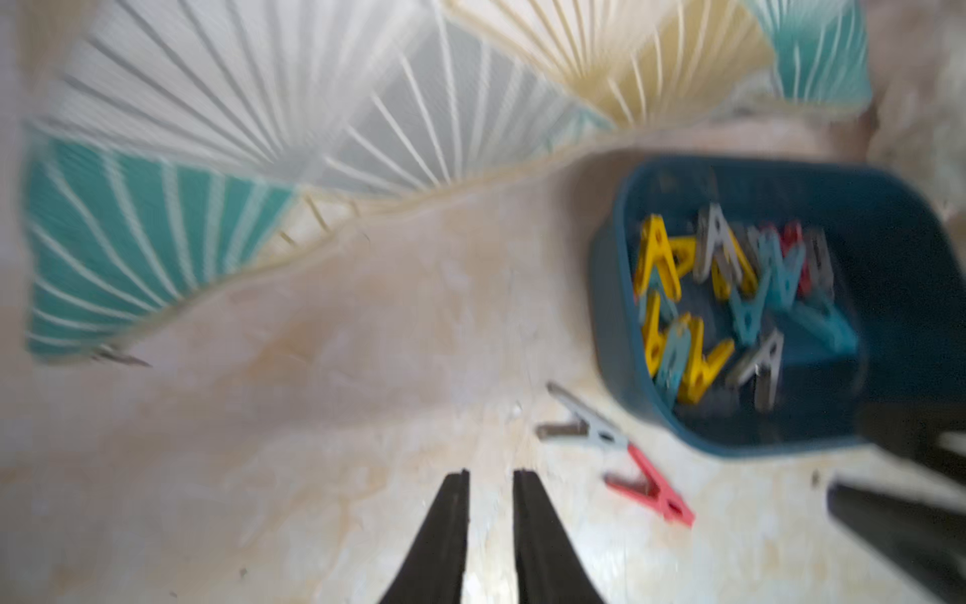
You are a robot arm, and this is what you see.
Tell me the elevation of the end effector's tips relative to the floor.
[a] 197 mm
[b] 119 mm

b

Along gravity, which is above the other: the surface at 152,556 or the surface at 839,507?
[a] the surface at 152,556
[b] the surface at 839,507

b

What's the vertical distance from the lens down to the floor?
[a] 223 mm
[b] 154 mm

a

